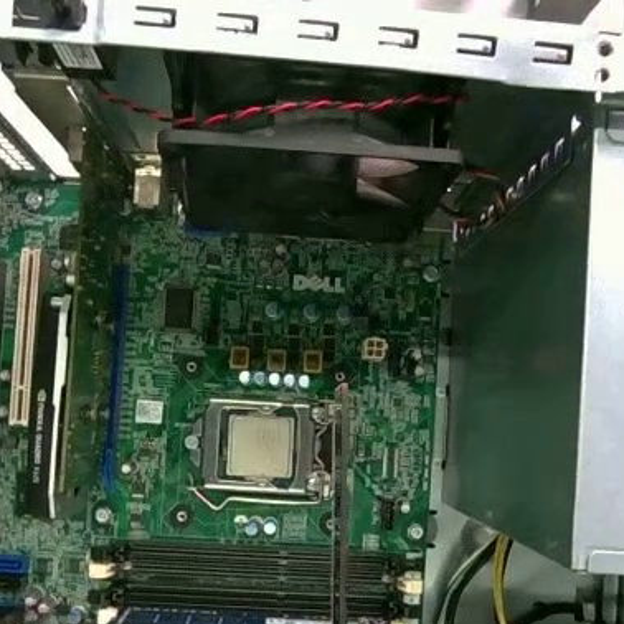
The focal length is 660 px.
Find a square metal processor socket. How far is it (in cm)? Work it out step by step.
Position in the image: (260, 453)
Endpoints: (228, 444), (293, 447)
Span in the image = √((293 − 228)² + (447 − 444)²) = 65 px
Real span ≈ 3.2 cm
Depth = focal length × real span / span in the image = 660 × 3.2 / 65 = 32.5 cm
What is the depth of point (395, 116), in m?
0.192
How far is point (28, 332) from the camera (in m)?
0.311
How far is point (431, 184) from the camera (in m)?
0.215
